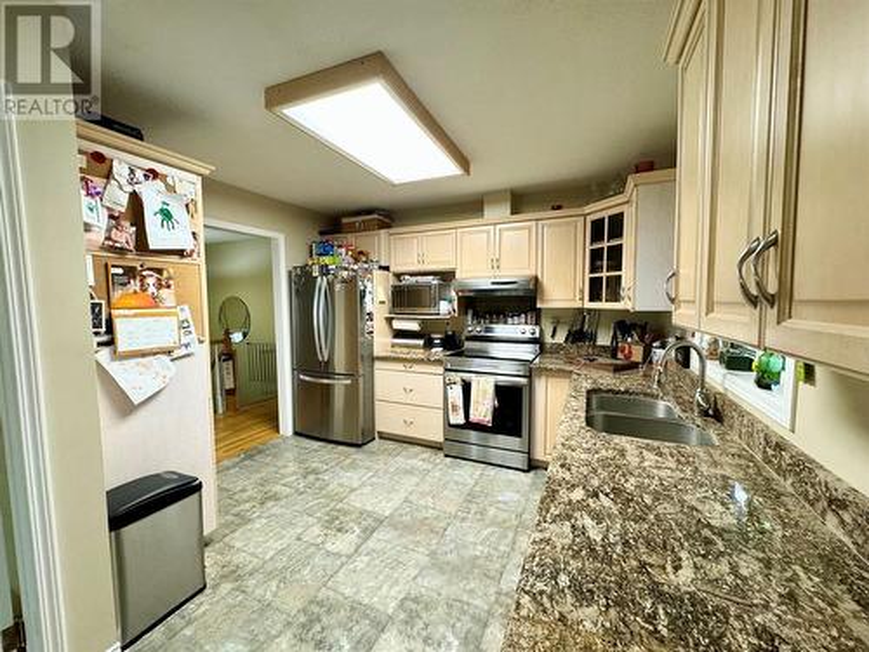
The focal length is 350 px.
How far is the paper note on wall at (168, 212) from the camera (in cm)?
162.2
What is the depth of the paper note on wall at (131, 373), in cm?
155.1
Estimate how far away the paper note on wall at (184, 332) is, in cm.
173.4
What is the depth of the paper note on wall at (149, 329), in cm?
154.5
